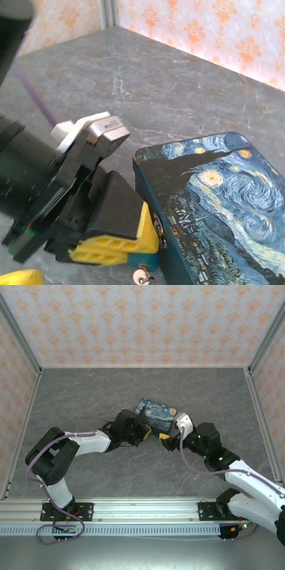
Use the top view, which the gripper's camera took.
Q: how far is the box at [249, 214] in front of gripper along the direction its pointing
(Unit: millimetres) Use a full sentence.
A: To be level with the box at [249, 214], the gripper must still advance 136 mm.
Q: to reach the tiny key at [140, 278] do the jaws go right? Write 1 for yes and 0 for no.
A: 0
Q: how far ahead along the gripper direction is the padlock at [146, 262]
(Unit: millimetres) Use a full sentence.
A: Projected onto the approach axis, the distance from the fingertips to the padlock at [146, 262] comes to 109 mm.
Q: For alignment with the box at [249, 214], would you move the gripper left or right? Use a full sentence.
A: Relative to the end effector, the box at [249, 214] falls on the right.
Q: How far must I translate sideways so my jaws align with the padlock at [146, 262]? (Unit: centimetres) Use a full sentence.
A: Relative to the jaws, the side-to-side position of the padlock at [146, 262] is 1.4 cm left.
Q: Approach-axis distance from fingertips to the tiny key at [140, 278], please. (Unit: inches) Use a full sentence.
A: Depth-wise, along the approach, the tiny key at [140, 278] lies in front of the fingers by 3.6 in.
